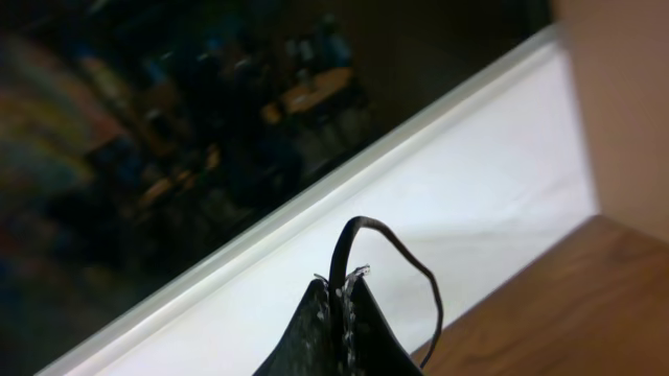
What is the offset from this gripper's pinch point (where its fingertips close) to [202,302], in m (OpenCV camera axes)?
(-0.180, 0.127, 0.376)

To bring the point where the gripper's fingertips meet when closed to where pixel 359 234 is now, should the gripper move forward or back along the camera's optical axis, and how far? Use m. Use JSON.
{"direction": "forward", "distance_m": 0.418}

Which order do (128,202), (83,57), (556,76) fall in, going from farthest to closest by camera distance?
(128,202) → (83,57) → (556,76)

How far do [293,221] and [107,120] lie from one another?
2.139m

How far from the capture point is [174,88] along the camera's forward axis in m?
2.158

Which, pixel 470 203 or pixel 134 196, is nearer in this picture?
pixel 470 203

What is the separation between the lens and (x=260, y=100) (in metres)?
2.331

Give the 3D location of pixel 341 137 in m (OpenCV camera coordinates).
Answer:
(0.073, -0.362, 2.516)

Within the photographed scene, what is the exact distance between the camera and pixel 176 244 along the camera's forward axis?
7.705ft

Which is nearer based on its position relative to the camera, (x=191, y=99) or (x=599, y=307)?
(x=599, y=307)

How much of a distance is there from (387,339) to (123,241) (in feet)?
7.971

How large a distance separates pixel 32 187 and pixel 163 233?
0.756 m

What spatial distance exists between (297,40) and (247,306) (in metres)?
2.149

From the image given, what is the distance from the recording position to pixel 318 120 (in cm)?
244.9

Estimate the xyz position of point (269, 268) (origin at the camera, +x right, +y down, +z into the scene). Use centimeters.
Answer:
(-8.9, 11.9, 48.6)

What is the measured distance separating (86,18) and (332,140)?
1.660 meters

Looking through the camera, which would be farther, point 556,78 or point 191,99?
point 191,99

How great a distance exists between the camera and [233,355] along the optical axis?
508 millimetres

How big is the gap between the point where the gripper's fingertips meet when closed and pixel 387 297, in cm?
50.7

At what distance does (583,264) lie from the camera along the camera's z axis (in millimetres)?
611

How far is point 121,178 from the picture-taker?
7.186 ft

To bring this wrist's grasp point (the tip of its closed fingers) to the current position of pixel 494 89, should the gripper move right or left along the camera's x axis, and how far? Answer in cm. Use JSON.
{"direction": "right", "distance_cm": 25.2}

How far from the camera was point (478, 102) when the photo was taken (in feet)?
1.690

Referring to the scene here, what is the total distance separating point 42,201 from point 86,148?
1.460ft

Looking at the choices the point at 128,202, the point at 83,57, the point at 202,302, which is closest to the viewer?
the point at 202,302

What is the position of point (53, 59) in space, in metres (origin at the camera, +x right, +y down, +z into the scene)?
(-1.597, -0.733, 1.931)

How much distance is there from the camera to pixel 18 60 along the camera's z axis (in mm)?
1923
